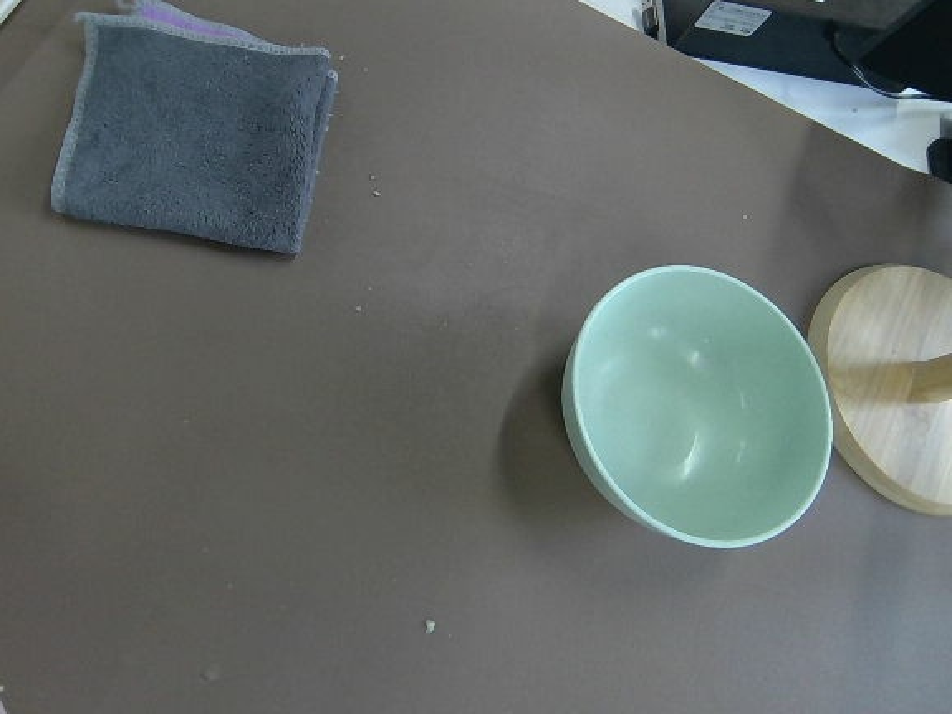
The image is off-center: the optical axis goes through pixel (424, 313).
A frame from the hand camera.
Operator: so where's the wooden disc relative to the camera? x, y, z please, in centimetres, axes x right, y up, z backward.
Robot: (27.3, -0.4, -45.4)
